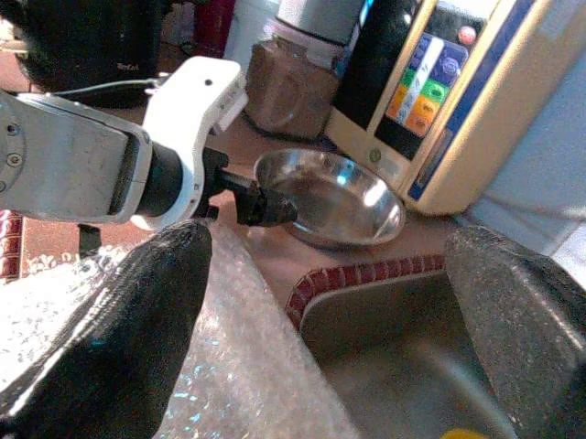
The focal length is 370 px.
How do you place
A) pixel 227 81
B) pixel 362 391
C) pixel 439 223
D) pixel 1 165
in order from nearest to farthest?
pixel 1 165, pixel 227 81, pixel 362 391, pixel 439 223

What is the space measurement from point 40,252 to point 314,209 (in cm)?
24.9

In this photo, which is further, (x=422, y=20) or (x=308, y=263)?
(x=422, y=20)

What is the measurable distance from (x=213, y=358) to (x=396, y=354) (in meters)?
0.323

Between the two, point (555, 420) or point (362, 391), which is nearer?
point (555, 420)

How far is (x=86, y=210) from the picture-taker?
0.179m

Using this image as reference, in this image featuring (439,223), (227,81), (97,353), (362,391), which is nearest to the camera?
(97,353)

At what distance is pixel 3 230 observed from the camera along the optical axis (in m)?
0.240

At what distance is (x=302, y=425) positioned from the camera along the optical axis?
6.56 inches

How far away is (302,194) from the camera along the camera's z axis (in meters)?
0.408

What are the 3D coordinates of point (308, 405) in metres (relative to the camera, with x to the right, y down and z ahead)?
(0.008, 0.091, 0.175)

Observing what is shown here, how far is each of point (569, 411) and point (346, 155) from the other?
486 millimetres

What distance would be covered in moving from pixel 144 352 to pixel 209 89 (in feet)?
0.650

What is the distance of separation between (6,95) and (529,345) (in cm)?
18.1

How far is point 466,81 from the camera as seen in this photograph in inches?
14.87

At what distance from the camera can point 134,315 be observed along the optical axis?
6.2cm

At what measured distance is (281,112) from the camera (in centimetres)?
50.3

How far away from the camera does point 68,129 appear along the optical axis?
0.161 meters

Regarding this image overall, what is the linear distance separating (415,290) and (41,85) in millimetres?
470

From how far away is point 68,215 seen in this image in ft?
0.567

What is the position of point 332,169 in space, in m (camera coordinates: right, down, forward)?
(0.047, -0.053, 0.427)

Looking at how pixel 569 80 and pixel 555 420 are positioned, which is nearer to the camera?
pixel 555 420

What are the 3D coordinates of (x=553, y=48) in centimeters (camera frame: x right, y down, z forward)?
(25.8, -16.4, 36.1)
